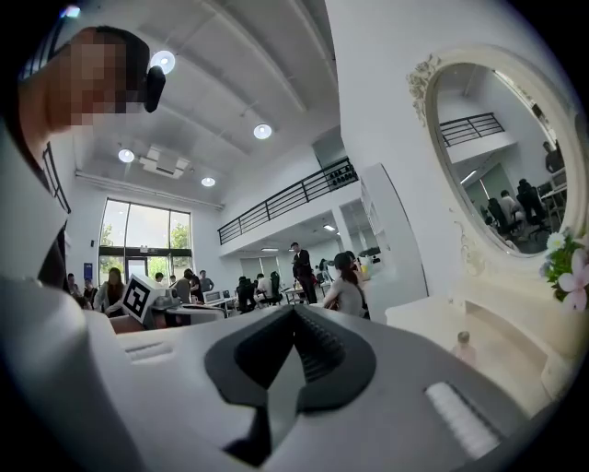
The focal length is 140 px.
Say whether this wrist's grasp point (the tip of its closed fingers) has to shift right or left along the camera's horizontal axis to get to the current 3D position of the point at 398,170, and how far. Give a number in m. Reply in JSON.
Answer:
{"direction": "right", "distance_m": 0.842}

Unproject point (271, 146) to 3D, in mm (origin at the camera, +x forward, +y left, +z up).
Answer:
(4726, 874, 3437)

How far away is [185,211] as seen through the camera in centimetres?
487.5

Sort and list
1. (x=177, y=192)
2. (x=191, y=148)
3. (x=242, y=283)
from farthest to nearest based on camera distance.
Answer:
(x=177, y=192), (x=191, y=148), (x=242, y=283)

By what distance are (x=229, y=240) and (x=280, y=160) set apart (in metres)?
3.86

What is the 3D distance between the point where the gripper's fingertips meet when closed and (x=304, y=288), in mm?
3314

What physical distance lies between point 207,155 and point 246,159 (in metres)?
1.50

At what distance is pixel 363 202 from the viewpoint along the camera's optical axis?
196.4 cm

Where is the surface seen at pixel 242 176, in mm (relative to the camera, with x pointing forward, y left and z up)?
(5611, 2254, 2615)

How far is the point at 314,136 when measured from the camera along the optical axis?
13.766 feet

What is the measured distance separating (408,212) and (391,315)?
0.94 m

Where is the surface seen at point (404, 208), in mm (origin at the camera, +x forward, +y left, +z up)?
(1100, -1046, 260)

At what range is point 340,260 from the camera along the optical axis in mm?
1402

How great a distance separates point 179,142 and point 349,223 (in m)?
6.51

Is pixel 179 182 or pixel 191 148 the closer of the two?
pixel 191 148

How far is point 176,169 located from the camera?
3.55m

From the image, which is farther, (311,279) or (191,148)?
(191,148)

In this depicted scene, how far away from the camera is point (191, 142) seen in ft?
11.59

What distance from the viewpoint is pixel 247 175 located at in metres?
5.58

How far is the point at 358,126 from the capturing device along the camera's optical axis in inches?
51.66

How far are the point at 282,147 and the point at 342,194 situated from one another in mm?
2956

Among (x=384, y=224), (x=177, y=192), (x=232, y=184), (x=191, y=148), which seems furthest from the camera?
(x=232, y=184)

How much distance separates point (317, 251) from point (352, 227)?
1857 millimetres

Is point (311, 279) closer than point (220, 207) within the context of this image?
Yes

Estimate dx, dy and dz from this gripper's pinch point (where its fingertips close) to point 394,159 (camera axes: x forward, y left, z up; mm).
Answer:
(758, -791, 656)

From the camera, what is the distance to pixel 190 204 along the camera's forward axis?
510.8cm

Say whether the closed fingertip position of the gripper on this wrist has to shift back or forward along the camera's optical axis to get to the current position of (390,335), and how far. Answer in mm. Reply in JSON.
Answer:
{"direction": "back", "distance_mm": 54}
